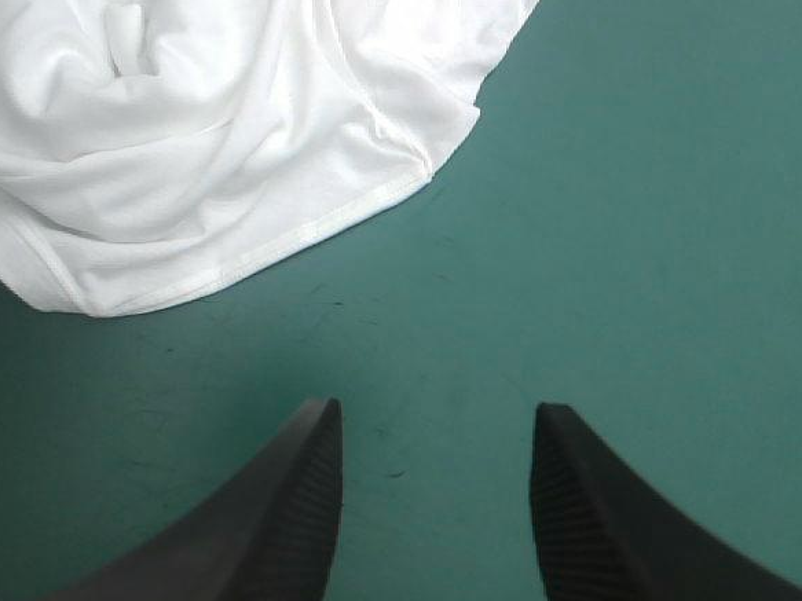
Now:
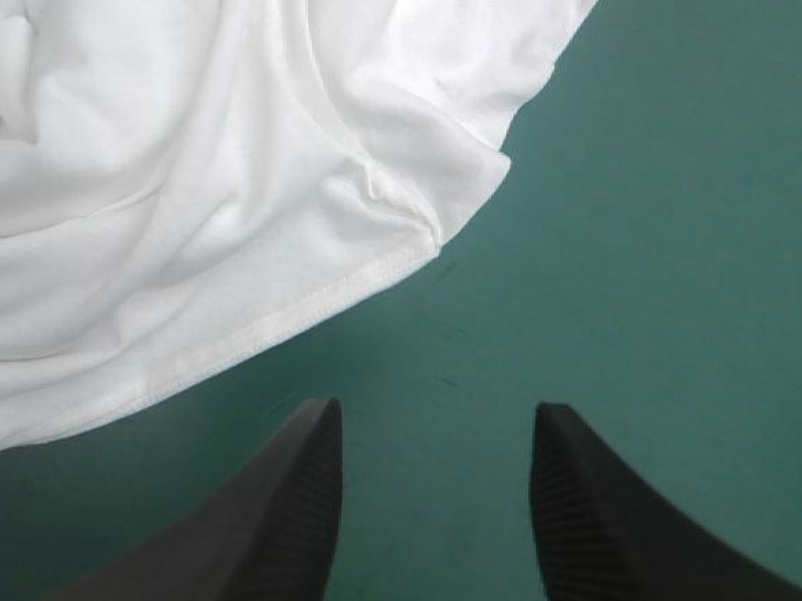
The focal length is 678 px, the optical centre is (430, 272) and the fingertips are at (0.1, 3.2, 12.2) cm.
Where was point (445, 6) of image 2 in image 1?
[426, 0]
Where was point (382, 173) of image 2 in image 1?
[385, 120]
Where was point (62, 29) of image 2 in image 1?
[169, 8]
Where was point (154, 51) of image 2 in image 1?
[227, 25]
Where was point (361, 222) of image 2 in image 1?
[371, 155]
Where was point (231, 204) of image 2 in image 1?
[280, 132]
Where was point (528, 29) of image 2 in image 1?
[489, 19]
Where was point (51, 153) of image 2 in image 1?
[165, 84]
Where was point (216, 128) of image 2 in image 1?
[270, 78]
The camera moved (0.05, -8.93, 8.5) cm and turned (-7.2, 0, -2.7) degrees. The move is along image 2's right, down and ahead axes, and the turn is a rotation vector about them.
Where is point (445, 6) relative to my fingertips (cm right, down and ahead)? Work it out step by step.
Same point in image 1: (426, 0)
Lens distortion: small
Corrected for the turn = (426, 0) rotated by (7.2, 0, 2.7) degrees = (441, -105)
Disparity in y = -105 − 6 = -111 px
Pixels from centre = -105 − 272 = -377 px
Depth = (focal length × move down − pixels from centre × move ahead) ÷ disparity = (678 × (-8.93) − (-377) × 8.5) ÷ (-111) = (-6054.54 − (-3204.5)) ÷ (-111) = -2850.04 ÷ (-111) = 25.7 cm
Right of the camera = (x − centre x) × depth ÷ focal length = (445 − 430) × 25.7 ÷ 678 = 0.6 cm
Down from the camera = (y − centre y) × depth ÷ focal length = (6 − 272) × 25.7 ÷ 678 = -10.1 cm
Offset = (right, down, depth) − fingertips = (0.6, -10.1, 25.7) − (0.1, 3.2, 12.2) = (0.5, -13.3, 13.5) cm
Between the fingers? no
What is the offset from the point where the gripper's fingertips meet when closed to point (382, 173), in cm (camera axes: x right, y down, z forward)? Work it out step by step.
Same point in image 1: (385, 120)
Lens distortion: small
Corrected for the turn = (385, 120) rotated by (7.2, 0, 2.7) degrees = (393, 25)
Disparity in y = 25 − 173 = -148 px
Pixels from centre = 25 − 272 = -247 px
Depth = (focal length × move down − pixels from centre × move ahead) ÷ disparity = (678 × (-8.93) − (-247) × 8.5) ÷ (-148) = (-6054.54 − (-2099.5)) ÷ (-148) = -3955.04 ÷ (-148) = 26.7 cm
Right of the camera = (x − centre x) × depth ÷ focal length = (382 − 430) × 26.7 ÷ 678 = -1.9 cm
Down from the camera = (y − centre y) × depth ÷ focal length = (173 − 272) × 26.7 ÷ 678 = -3.9 cm
Offset = (right, down, depth) − fingertips = (-1.9, -3.9, 26.7) − (0.1, 3.2, 12.2) = (-2.0, -7.1, 14.5) cm
Between the fingers? no
